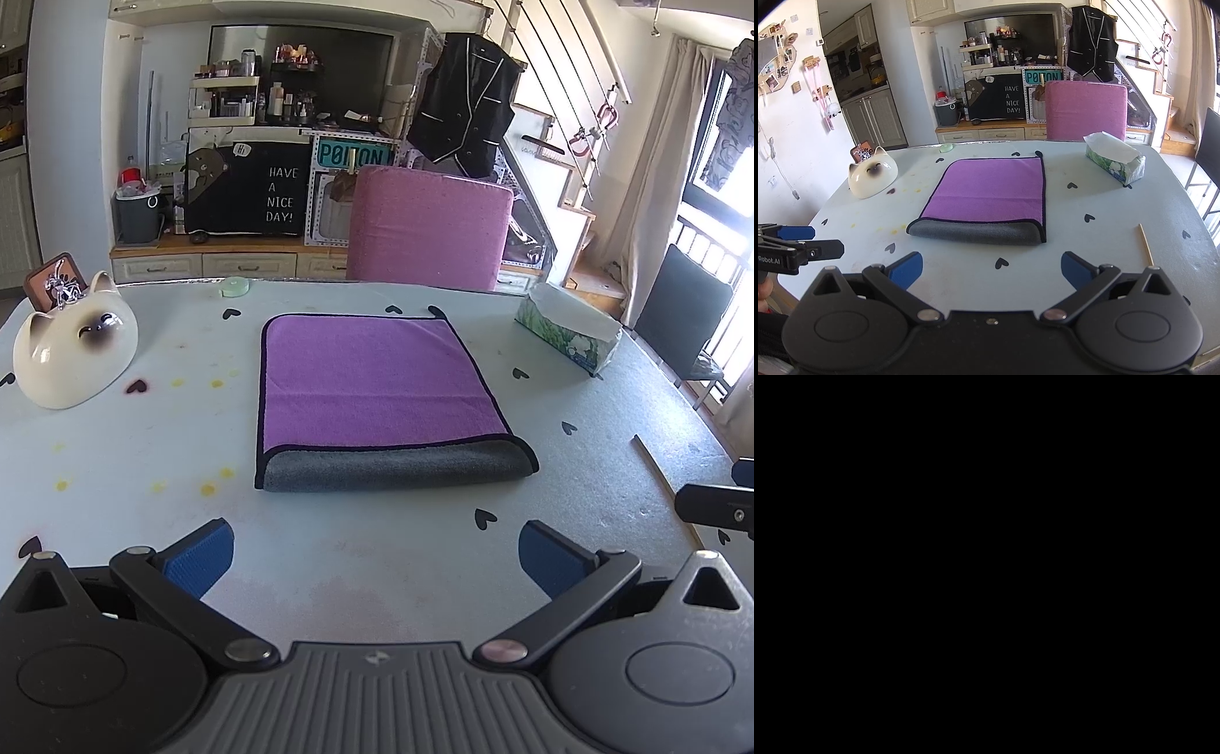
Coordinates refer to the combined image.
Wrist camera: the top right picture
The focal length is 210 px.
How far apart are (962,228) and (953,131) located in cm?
200.9

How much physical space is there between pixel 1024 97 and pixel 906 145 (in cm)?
154.7

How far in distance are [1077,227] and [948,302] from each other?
0.291 meters

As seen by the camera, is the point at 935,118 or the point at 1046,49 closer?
the point at 1046,49

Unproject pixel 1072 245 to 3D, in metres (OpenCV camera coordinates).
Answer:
(0.152, 0.089, 0.387)

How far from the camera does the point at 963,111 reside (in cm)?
229.5

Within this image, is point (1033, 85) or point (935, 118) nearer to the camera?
point (1033, 85)

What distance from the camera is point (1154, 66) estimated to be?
1.296m

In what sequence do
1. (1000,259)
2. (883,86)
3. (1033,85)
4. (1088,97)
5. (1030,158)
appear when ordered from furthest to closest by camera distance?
(883,86) > (1033,85) > (1088,97) > (1030,158) > (1000,259)

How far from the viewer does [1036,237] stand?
0.394 meters

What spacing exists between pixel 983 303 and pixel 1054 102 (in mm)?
1695

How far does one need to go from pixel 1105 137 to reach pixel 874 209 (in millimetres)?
694

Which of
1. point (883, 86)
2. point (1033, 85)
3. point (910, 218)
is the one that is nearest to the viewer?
point (910, 218)

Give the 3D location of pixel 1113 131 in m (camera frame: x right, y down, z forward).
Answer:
(1.091, -0.617, 1.662)

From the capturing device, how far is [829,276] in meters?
0.066

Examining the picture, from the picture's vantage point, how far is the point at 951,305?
32.9cm

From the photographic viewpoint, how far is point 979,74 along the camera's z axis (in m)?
1.850

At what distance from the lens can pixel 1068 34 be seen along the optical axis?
4.383 feet

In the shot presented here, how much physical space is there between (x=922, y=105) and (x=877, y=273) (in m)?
2.359

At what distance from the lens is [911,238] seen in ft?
1.499

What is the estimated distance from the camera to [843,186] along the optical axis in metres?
0.684

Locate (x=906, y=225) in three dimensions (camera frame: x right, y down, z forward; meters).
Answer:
(-0.212, 0.062, 0.490)

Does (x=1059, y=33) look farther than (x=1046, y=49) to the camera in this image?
No
